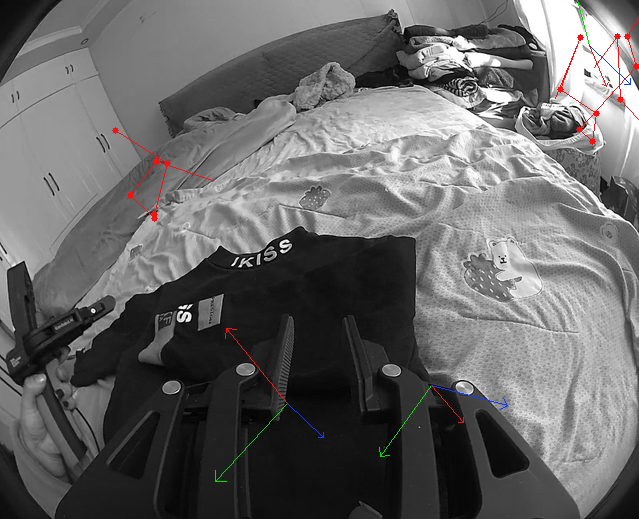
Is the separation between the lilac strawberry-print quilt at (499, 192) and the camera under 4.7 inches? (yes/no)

no

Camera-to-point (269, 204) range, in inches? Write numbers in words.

seventeen inches

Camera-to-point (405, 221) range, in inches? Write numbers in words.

twelve inches

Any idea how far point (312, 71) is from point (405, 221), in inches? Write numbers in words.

seventy inches

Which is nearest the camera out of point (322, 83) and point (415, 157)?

point (415, 157)

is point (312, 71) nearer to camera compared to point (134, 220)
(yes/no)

no

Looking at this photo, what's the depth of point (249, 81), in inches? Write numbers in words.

fifty-nine inches

